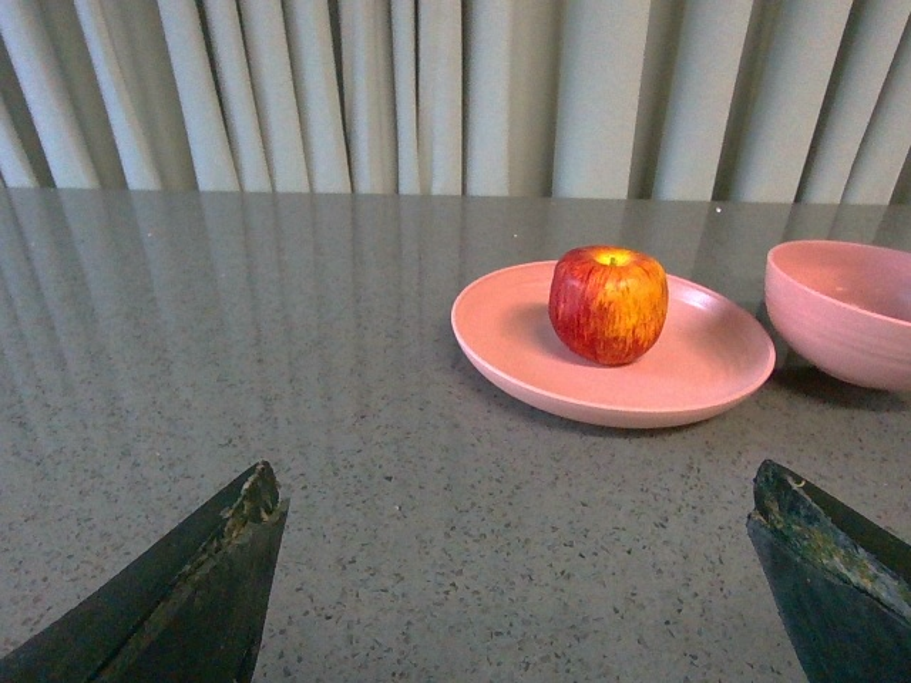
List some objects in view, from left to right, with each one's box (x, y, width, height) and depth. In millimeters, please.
- white curtain: [0, 0, 911, 205], 666 mm
- pink plate: [451, 262, 323, 166], 356 mm
- red apple: [548, 245, 121, 121], 316 mm
- pink bowl: [764, 240, 147, 151], 281 mm

